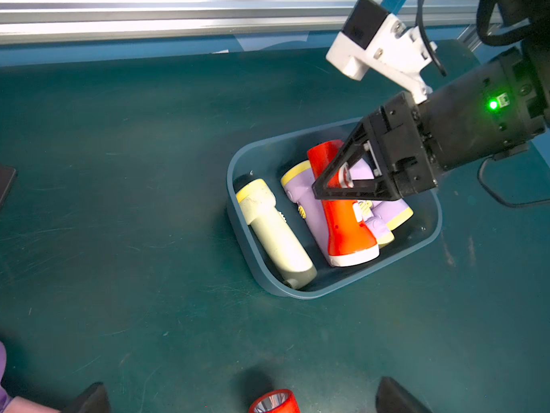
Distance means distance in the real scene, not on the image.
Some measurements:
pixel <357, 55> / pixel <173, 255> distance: 24.1 cm.
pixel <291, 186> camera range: 33.1 cm.
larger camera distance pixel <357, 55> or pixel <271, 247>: Pixel <271, 247>.
